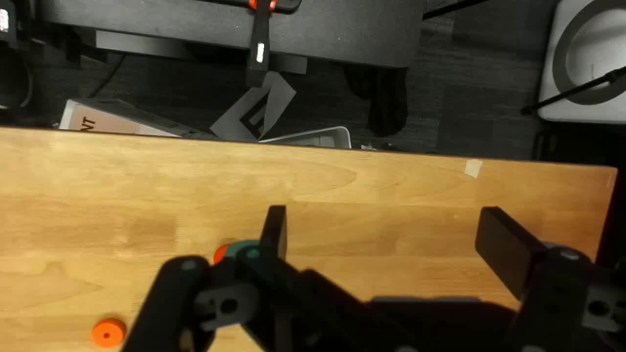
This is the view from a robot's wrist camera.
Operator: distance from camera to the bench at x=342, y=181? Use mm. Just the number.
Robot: 474
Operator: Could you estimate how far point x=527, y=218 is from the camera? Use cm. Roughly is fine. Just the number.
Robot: 54
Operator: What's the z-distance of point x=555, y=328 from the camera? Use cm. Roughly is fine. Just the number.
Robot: 8
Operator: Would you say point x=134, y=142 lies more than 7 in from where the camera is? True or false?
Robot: True.
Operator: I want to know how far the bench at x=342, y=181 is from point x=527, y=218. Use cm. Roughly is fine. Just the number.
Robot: 30
